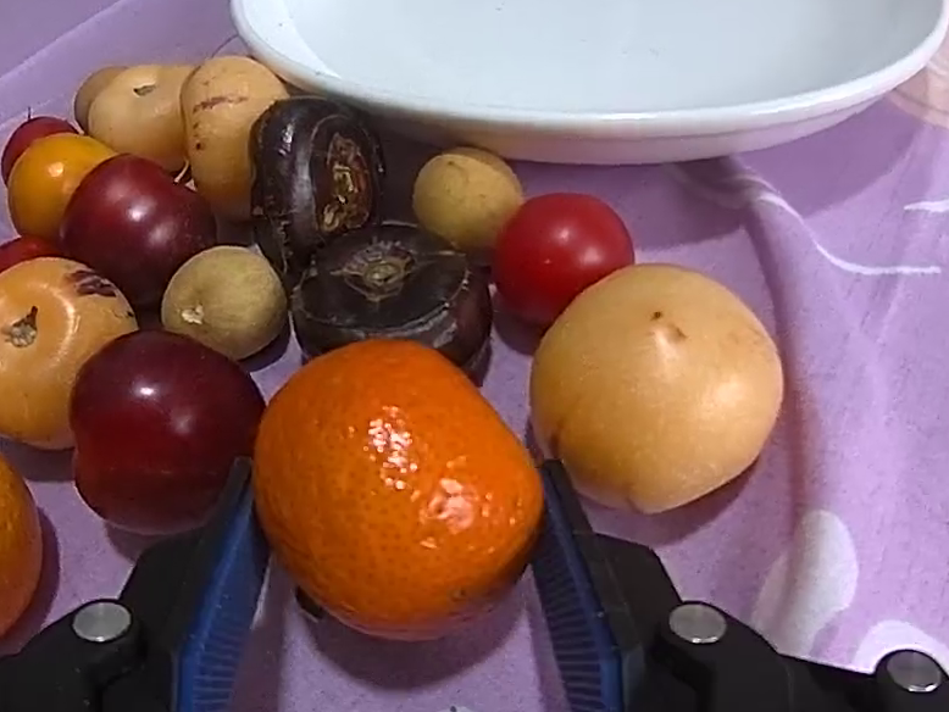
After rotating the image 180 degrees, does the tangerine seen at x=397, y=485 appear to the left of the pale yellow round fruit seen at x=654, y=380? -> No.
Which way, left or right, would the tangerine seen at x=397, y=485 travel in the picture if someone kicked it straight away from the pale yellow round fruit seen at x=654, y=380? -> Left.
